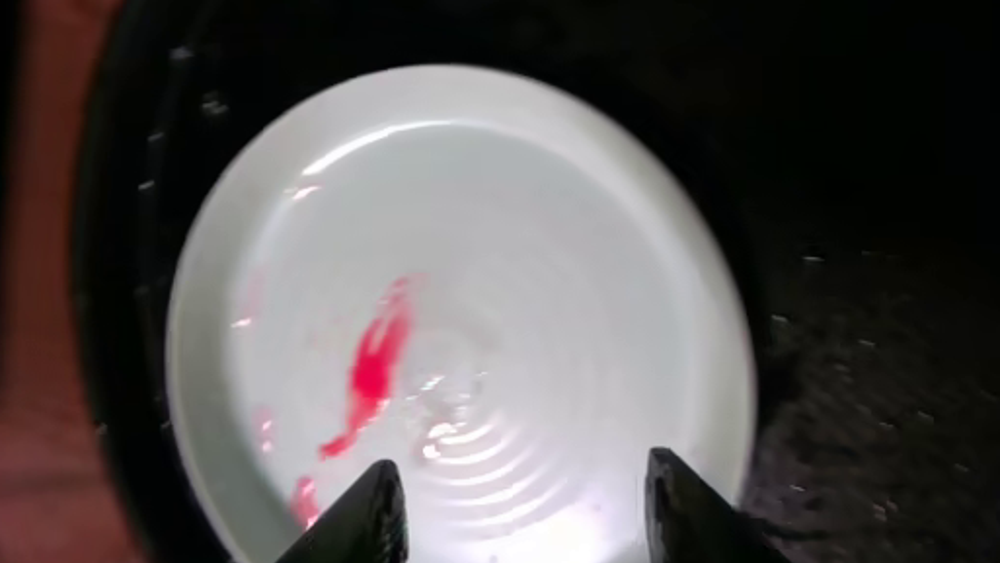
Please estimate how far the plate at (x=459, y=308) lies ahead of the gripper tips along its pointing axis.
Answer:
4.3in
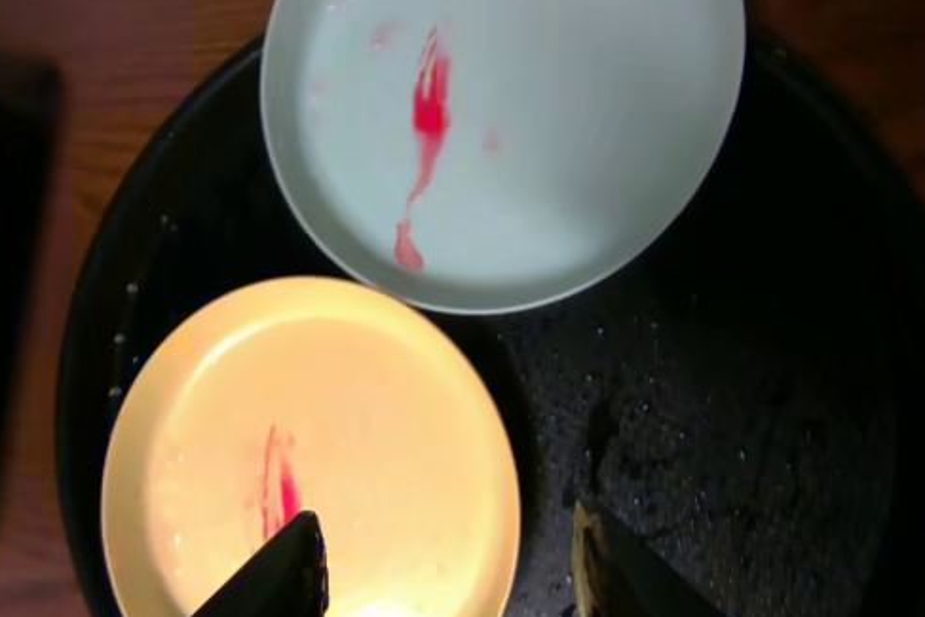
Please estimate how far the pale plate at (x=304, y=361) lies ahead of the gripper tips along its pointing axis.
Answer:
6.7in
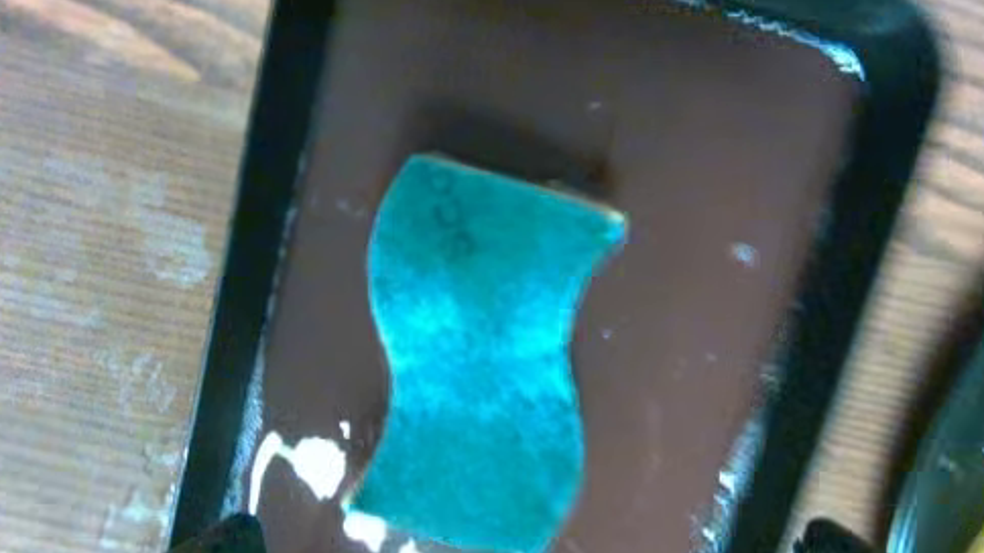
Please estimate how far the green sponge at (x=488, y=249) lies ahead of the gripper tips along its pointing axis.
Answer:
4.4in
